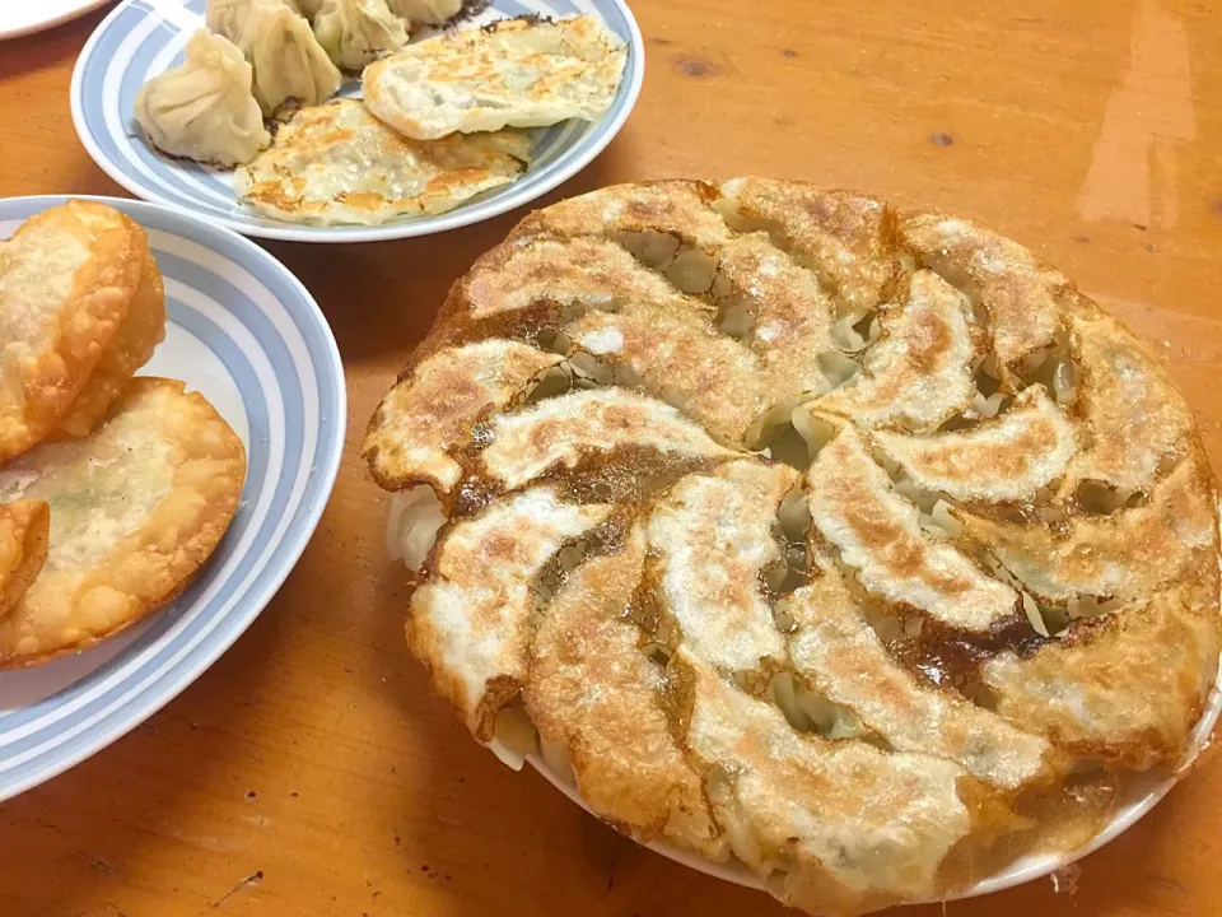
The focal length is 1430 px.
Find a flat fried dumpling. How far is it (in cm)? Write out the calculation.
Position in the image: (614, 707)
Endpoints: (570, 575), (660, 837)
Apparent span = √((660 − 570)² + (837 − 575)²) = 277 px
Physical span ≈ 6.8 cm
Distance from the camera = focal length × physical span / apparent span = 1430 × 6.8 / 277 = 35.1 cm
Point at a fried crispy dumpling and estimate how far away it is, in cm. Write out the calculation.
Position in the image: (371, 170)
Endpoints: (236, 175), (528, 159)
Apparent span = √((528 − 236)² + (175 − 159)²) = 292 px
Physical span ≈ 10.5 cm
Distance from the camera = focal length × physical span / apparent span = 1430 × 10.5 / 292 = 51.4 cm
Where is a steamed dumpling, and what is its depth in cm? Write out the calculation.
Position in the image: (204, 106)
Endpoints: (176, 68), (246, 162)
Apparent span = √((246 − 176)² + (162 − 68)²) = 117 px
Physical span ≈ 4.3 cm
Distance from the camera = focal length × physical span / apparent span = 1430 × 4.3 / 117 = 52.6 cm
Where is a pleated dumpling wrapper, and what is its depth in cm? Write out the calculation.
Position in the image: (499, 78)
Endpoints: (367, 96), (626, 57)
Apparent span = √((626 − 367)² + (96 − 57)²) = 262 px
Physical span ≈ 9.8 cm
Distance from the camera = focal length × physical span / apparent span = 1430 × 9.8 / 262 = 53.5 cm
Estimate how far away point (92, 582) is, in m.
0.38
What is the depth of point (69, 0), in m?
0.60
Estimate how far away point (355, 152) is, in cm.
52.0
